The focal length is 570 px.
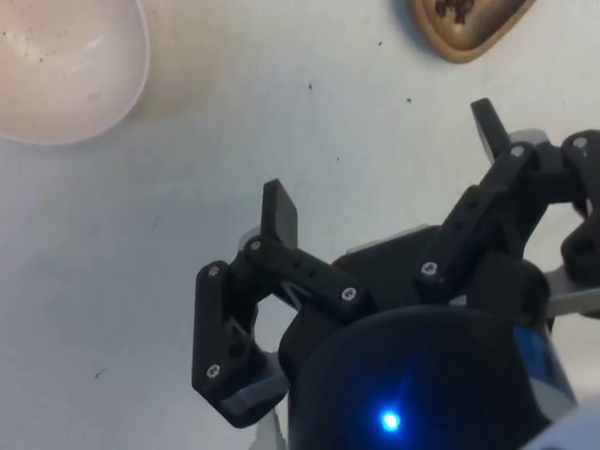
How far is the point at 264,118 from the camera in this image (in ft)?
1.26

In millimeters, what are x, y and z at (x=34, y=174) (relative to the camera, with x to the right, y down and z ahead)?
(-184, -41, 395)

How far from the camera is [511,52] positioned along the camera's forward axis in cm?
37.3

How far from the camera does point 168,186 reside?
0.41 m

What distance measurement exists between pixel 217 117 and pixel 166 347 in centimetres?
22.3

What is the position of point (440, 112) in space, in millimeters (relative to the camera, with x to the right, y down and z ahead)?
(95, -84, 393)

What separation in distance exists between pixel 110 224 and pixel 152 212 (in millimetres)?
33

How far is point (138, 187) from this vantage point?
1.338 ft

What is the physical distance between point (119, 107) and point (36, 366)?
0.29m

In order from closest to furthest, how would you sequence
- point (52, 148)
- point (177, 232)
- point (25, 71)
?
point (25, 71) → point (52, 148) → point (177, 232)

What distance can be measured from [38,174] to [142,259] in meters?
0.10

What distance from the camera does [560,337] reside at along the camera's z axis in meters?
0.54

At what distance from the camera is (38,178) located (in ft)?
1.30

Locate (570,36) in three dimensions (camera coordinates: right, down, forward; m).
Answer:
(0.173, -0.128, 0.370)

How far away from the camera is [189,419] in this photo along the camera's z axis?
0.56 meters

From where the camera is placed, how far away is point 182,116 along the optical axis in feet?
1.25

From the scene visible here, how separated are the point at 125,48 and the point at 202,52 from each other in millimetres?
46

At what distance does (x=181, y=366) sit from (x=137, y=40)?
0.30m

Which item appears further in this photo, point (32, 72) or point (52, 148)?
point (52, 148)

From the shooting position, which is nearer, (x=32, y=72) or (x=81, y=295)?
(x=32, y=72)

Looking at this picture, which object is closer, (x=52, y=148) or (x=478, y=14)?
(x=478, y=14)

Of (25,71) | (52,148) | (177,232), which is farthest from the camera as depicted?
(177,232)

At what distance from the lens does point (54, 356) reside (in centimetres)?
49.6
